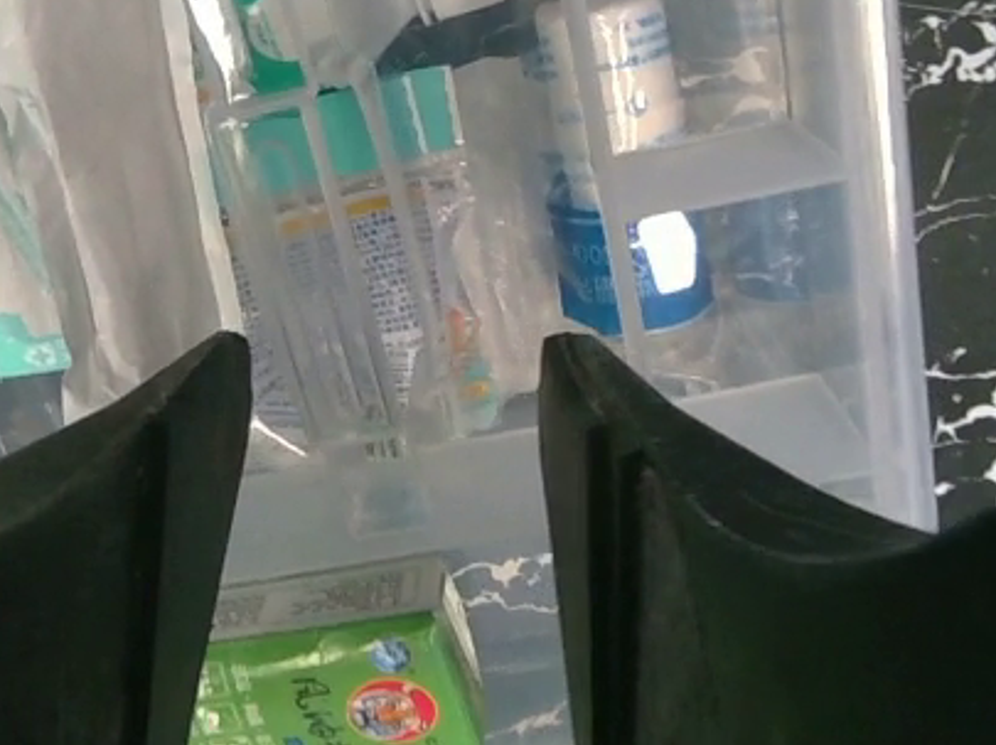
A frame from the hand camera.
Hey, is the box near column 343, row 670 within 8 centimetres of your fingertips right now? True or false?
True
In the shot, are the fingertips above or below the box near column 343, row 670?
Above
